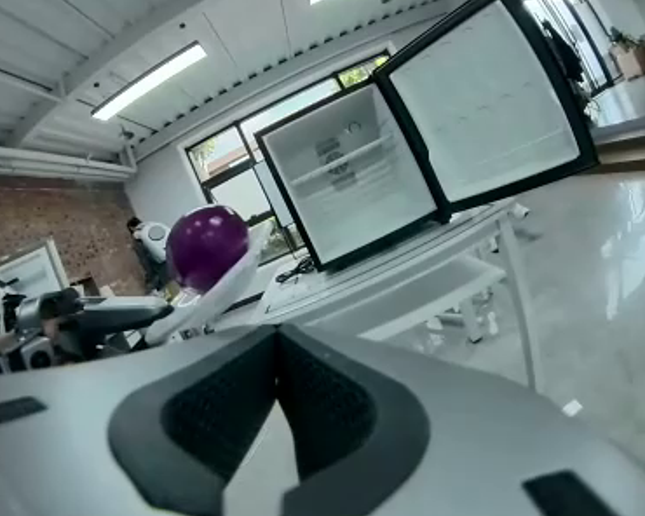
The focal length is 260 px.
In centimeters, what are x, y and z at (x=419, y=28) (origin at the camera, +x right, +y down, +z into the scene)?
(163.6, -338.2, 304.4)

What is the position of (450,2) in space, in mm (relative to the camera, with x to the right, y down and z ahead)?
(2182, -3751, 2764)

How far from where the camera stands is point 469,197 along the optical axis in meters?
0.650

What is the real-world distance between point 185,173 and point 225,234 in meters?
4.068

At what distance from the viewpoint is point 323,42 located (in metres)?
3.027

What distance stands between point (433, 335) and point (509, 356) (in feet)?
1.635

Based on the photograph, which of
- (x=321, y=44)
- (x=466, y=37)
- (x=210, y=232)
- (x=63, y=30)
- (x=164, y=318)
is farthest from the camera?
(x=321, y=44)

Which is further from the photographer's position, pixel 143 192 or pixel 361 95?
pixel 143 192

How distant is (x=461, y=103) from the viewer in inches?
22.51

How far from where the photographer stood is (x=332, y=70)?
10.788 feet

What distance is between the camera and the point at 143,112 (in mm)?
2561

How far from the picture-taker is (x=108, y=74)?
1606 millimetres

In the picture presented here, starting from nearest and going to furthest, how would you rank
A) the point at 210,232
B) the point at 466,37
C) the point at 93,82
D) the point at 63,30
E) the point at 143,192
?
the point at 210,232, the point at 466,37, the point at 63,30, the point at 93,82, the point at 143,192

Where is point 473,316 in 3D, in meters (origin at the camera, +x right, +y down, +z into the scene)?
(0.790, 0.324, 1.344)

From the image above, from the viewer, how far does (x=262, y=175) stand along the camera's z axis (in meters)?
3.357

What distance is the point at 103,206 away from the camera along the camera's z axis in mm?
2933

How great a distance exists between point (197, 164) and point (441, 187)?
3.804 m

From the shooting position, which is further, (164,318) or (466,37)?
(466,37)

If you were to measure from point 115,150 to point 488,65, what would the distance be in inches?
175.38

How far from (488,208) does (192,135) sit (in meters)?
3.947

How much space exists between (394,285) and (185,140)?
153.34 inches

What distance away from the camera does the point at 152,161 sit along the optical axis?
337.8 cm
